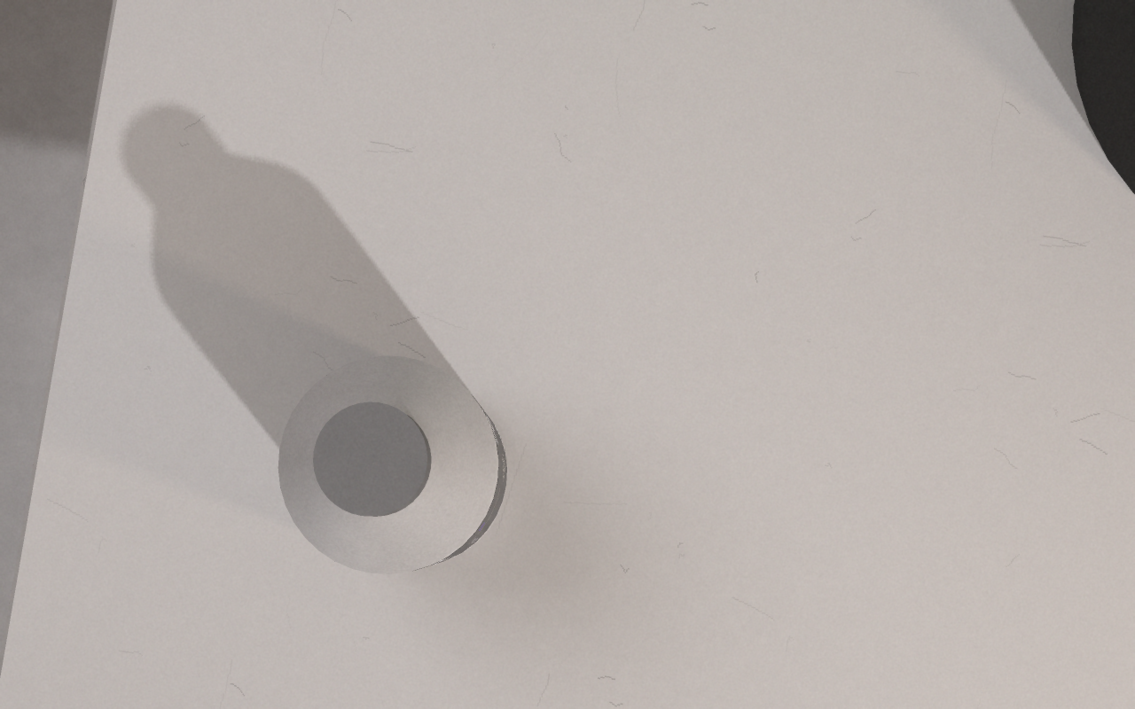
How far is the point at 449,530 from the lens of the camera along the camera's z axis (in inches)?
18.84

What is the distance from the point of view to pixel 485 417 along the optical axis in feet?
1.60

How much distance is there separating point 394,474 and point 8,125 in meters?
0.91

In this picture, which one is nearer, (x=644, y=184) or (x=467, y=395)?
(x=467, y=395)

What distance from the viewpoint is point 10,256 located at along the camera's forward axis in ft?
4.09

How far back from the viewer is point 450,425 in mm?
474

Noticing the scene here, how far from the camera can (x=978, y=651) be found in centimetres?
57.7

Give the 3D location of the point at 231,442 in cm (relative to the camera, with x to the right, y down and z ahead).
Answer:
(-11.5, 3.0, 58.5)

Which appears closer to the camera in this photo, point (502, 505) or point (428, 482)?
point (428, 482)

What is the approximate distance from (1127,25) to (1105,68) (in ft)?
0.10

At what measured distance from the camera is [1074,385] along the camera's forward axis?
586 millimetres

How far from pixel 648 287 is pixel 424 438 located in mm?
162

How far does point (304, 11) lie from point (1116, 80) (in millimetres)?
277

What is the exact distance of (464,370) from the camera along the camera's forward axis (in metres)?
0.59

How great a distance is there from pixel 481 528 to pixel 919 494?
6.33 inches

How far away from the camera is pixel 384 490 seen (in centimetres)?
44.5

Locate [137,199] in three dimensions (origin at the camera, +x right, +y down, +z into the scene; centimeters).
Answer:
(-15.0, -5.4, 59.3)

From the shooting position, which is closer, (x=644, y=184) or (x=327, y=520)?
(x=327, y=520)

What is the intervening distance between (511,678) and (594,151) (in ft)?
0.60

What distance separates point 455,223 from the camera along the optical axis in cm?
59.2

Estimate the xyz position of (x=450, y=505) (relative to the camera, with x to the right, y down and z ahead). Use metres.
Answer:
(-0.033, 0.042, 0.473)
